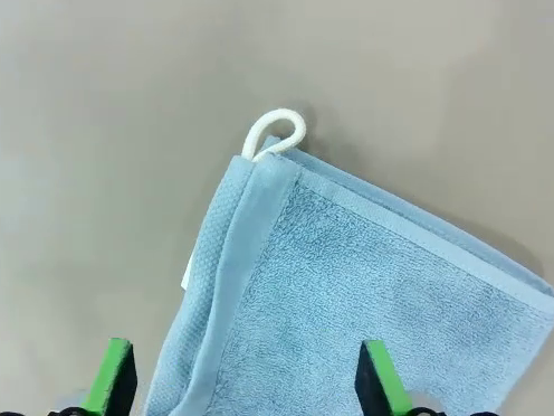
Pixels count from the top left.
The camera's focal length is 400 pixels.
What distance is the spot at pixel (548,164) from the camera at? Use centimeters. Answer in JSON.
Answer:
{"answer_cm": 16}
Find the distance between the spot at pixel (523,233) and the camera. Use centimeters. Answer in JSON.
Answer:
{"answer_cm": 17}
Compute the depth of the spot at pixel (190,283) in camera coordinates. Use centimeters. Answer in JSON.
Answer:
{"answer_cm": 20}
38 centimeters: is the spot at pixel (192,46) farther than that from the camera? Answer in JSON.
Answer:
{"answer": false}
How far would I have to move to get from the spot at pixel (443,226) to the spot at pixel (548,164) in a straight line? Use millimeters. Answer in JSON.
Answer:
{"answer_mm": 61}
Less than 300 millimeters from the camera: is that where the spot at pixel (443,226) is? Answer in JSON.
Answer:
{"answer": true}
